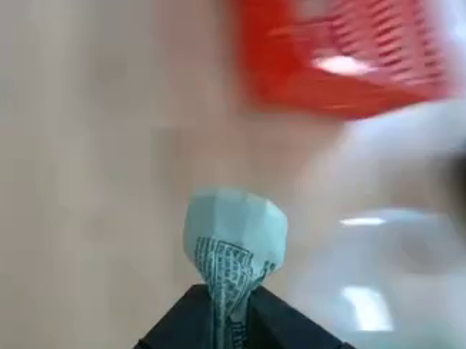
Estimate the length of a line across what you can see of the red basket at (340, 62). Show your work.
True size ≈ 11.3 cm
Opposite edges: (240, 47), (438, 47)
Size in the image = 438 − 240 = 198 px
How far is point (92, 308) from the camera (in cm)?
17.6
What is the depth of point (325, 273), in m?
0.240
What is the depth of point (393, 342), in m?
0.253
